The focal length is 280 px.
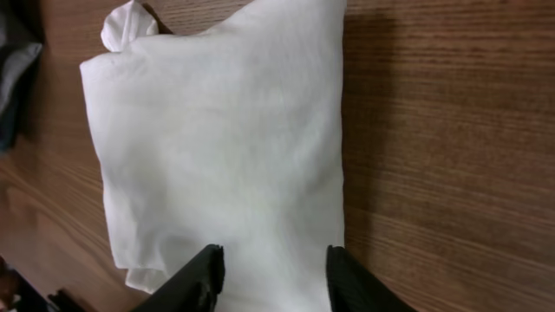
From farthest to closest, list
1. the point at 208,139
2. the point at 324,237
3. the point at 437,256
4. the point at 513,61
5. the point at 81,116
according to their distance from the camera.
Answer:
the point at 81,116, the point at 208,139, the point at 324,237, the point at 437,256, the point at 513,61

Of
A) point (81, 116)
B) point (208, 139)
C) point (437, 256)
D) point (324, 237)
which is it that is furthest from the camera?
point (81, 116)

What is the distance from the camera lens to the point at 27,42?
336 mm

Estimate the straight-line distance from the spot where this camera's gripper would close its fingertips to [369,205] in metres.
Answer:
0.085

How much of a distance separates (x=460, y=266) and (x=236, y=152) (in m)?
0.142

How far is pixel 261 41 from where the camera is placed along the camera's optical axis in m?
0.173

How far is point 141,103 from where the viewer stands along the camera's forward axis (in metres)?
0.238

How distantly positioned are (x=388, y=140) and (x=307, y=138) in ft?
0.146

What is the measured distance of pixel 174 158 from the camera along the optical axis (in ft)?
0.735

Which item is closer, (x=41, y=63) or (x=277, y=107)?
(x=277, y=107)

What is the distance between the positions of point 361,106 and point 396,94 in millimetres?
19

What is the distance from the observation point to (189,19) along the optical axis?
0.211 m

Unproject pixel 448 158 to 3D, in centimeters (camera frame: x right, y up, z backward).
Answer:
(8.4, -0.1, -13.5)

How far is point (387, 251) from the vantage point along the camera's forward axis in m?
0.158

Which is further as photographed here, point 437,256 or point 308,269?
point 308,269

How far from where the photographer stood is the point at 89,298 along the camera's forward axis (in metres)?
0.394

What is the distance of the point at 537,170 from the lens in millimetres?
119

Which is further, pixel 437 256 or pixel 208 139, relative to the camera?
pixel 208 139

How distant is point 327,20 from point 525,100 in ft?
0.324

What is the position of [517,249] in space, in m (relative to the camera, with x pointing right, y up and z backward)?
(0.110, -0.043, -0.127)

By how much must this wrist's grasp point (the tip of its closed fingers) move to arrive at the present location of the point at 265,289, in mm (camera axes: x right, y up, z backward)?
(-6, -60, -104)

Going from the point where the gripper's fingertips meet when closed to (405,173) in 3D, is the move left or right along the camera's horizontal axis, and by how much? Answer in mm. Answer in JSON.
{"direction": "right", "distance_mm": 69}

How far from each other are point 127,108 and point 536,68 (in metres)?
0.268

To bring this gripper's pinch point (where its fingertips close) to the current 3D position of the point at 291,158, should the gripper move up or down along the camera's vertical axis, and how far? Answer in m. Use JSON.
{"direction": "up", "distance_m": 0.033}

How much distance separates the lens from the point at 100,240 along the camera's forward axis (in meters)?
0.346

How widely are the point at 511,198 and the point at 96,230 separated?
40.4cm

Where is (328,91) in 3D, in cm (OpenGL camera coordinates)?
(3.0, 3.6, -15.7)
